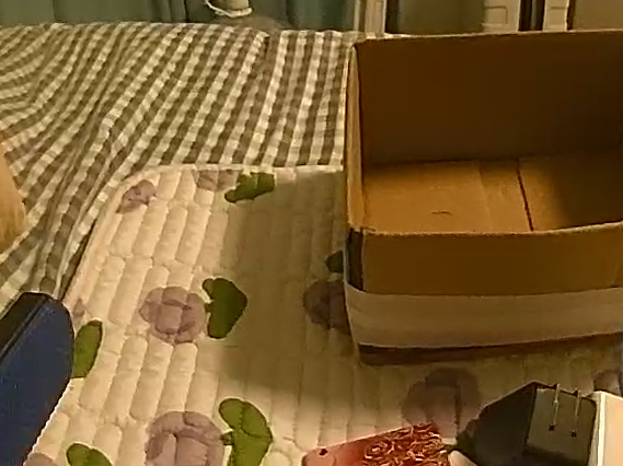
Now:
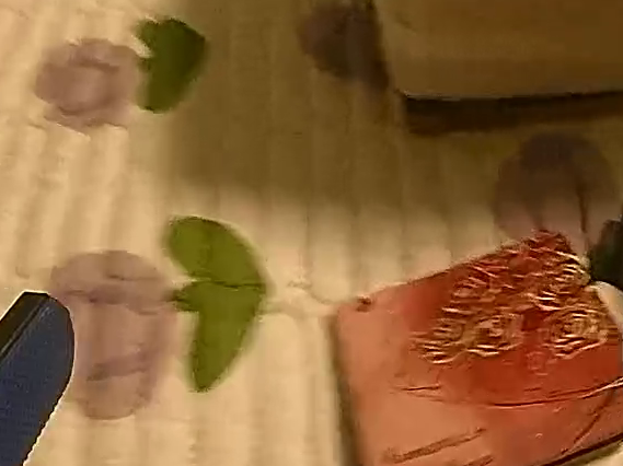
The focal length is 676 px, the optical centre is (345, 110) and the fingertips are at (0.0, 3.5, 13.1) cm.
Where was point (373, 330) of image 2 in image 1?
[325, 464]
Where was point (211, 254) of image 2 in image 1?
[244, 419]
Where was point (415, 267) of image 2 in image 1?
[354, 435]
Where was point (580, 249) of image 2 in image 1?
[450, 432]
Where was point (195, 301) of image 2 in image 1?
[232, 441]
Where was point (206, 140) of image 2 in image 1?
[243, 357]
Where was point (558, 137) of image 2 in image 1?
[451, 370]
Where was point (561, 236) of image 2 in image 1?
[434, 424]
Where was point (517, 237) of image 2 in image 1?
[411, 424]
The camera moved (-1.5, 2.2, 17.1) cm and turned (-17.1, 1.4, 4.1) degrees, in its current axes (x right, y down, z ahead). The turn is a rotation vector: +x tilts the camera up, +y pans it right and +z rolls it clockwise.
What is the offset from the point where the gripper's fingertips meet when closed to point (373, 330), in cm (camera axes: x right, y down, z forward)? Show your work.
Match in image 1: (325, 464)
Lens distortion: too large to triangulate
Depth ≈ 17.1 cm
Right of the camera ≈ 0.7 cm
Down from the camera ≈ 5.8 cm
Offset = (right, down, depth) − fingertips = (0.7, 5.8, 17.1) − (0.0, 3.5, 13.1) = (0.7, 2.3, 4.0) cm
Would closing now pinch that exact spot? no
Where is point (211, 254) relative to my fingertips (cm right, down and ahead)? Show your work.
Match in image 1: (244, 419)
Lens distortion: too large to triangulate
Depth ≈ 18.8 cm
Right of the camera = (x − centre x) × depth / focal length = (211 − 345) × 18.8 / 676 = -3.7 cm
Down from the camera = (y − centre y) × depth / focal length = (254 − 110) × 18.8 / 676 = 4.0 cm
Offset = (right, down, depth) − fingertips = (-3.7, 4.0, 18.8) − (0.0, 3.5, 13.1) = (-3.7, 0.5, 5.7) cm
Would closing now pinch that exact spot? no
